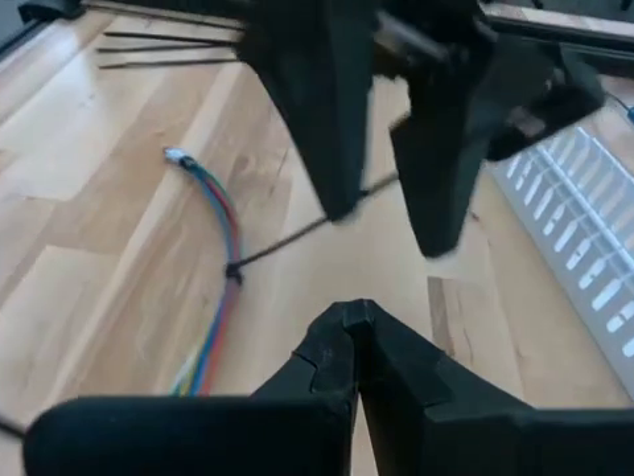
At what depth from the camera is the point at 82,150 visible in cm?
29.9

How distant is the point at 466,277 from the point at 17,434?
241 mm

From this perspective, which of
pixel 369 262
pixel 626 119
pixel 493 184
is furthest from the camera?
pixel 626 119

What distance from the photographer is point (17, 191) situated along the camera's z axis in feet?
0.87

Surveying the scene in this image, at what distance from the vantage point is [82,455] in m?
0.04

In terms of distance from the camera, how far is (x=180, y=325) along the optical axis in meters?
0.22

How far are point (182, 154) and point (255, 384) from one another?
179mm

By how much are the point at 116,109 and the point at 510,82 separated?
29.8cm

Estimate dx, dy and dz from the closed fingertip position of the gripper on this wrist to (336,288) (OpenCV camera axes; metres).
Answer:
(0.002, 0.010, 0.136)

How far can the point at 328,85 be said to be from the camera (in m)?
0.12

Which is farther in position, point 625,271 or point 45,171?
point 45,171

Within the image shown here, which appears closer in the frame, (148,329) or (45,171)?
(148,329)

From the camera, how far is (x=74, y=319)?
213 millimetres

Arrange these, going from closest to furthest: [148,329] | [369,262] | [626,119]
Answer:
[148,329] → [369,262] → [626,119]

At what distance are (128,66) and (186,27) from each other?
0.335 feet

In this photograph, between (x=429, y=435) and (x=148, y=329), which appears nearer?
(x=429, y=435)

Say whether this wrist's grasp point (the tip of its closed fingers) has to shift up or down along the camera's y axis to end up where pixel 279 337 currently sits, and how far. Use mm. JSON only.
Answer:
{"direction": "down", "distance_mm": 32}

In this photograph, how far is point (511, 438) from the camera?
3.8cm

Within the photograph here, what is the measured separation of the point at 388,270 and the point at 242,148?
14.6cm

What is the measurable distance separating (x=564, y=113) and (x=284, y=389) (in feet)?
0.60

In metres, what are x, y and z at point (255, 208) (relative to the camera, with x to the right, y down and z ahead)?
(-0.041, -0.019, 0.281)

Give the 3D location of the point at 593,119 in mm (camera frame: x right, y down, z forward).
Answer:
(267, -114, 413)

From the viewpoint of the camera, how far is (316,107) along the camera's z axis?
0.406 feet

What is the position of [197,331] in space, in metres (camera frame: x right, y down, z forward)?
(-0.061, 0.048, 0.217)

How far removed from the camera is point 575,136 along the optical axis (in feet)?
1.01

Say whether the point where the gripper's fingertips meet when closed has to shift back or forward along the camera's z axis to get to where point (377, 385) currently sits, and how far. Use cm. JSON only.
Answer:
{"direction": "back", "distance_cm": 2.9}

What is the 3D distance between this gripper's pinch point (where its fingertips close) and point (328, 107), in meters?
0.06
